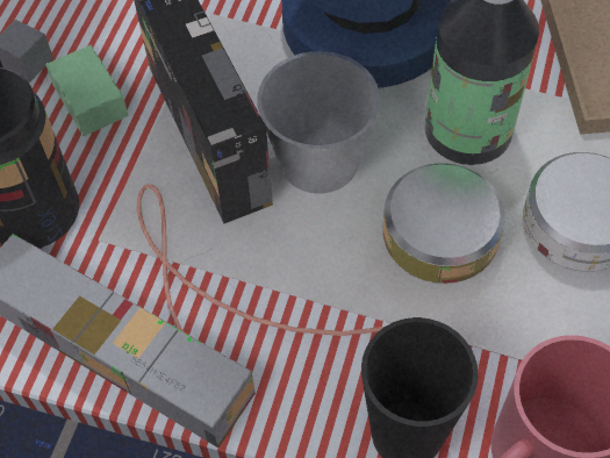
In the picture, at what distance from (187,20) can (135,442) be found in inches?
41.22

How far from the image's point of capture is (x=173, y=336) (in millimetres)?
664

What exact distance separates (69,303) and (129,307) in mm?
40

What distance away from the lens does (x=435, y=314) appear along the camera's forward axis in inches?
28.02

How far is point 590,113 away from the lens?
79.5cm

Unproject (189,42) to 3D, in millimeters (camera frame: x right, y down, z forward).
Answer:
(-81, -131, 713)

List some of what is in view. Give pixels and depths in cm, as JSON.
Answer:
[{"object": "can", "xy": [585, 212], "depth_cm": 71.1}, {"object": "bottle", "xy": [481, 65], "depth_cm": 67.6}, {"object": "mug", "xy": [571, 414], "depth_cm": 66.9}]

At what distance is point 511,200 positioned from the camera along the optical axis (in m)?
0.758

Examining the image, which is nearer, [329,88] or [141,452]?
[329,88]

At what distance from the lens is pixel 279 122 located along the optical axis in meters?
0.760

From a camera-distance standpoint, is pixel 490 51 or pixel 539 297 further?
pixel 539 297

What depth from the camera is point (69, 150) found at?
791 mm

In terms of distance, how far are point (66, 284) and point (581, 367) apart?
339 mm

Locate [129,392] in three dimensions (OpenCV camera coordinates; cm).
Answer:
(-11.7, 10.9, 68.2)

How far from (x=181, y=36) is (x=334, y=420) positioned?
0.285 metres

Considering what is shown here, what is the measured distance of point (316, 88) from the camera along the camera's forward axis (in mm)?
760

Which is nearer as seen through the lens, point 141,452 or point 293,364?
point 293,364

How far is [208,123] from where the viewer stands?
2.221ft
